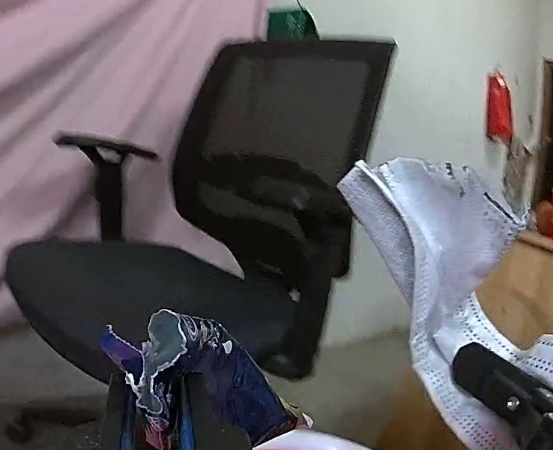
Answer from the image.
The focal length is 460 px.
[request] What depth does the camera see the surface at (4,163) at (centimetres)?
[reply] 84.0 cm
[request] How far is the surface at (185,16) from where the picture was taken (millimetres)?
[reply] 1060 mm
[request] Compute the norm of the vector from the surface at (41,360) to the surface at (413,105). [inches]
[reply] 70.1 in
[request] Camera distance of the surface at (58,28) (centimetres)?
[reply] 85.8 cm
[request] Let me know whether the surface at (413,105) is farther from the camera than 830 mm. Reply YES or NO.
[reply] YES
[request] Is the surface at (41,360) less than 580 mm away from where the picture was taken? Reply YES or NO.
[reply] NO
